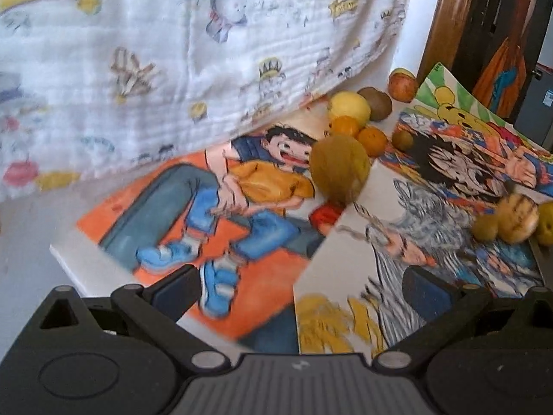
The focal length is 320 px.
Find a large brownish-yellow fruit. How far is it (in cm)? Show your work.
Position in the image: (337, 162)
Endpoints: (326, 137), (354, 199)
Span in pixels = sqrt((354 - 326)^2 + (199 - 137)^2) = 68 px
Actual span: about 5.7 cm
Depth = focal length * actual span / span in pixels = 320 * 5.7 / 68 = 26.8 cm
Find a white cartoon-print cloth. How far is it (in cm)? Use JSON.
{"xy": [126, 29], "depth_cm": 13.8}
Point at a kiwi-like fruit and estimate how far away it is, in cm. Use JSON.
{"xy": [378, 101], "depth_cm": 45.7}
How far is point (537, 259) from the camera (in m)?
0.24
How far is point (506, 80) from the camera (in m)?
1.04
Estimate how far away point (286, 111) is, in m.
0.34
